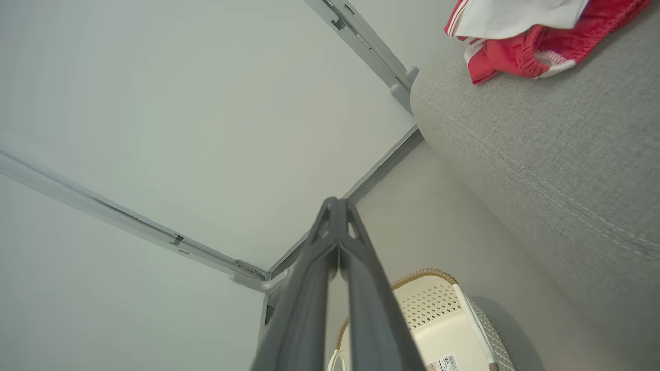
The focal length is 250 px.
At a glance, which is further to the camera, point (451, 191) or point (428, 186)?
point (428, 186)

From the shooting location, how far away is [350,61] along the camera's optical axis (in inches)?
29.93

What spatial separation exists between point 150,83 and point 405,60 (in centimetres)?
76.7

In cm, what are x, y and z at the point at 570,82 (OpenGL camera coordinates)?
(20.3, 8.7, -20.3)

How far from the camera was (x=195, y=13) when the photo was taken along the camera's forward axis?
665mm

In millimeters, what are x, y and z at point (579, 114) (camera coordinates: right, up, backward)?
(196, 56, -190)

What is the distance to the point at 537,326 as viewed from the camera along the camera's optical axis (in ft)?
1.334

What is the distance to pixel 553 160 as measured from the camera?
0.202 m

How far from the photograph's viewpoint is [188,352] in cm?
73.5

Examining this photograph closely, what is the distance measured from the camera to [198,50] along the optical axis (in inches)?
28.02

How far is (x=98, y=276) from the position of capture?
2.327ft

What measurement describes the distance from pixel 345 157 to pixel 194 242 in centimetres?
72.2

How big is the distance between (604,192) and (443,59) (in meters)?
0.317

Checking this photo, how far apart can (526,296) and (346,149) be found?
2.094 feet

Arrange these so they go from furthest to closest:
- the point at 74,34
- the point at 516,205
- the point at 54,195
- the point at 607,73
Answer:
1. the point at 54,195
2. the point at 74,34
3. the point at 516,205
4. the point at 607,73

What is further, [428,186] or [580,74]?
[428,186]

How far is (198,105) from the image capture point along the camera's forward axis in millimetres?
788

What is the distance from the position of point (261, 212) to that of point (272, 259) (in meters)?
0.269

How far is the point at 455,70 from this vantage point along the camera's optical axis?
1.184ft

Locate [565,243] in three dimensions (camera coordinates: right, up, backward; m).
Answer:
(0.192, -0.047, -0.199)

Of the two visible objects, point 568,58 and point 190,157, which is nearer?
point 568,58

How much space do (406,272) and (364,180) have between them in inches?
15.73

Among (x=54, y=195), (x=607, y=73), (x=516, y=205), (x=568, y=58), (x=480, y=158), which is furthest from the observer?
(x=54, y=195)
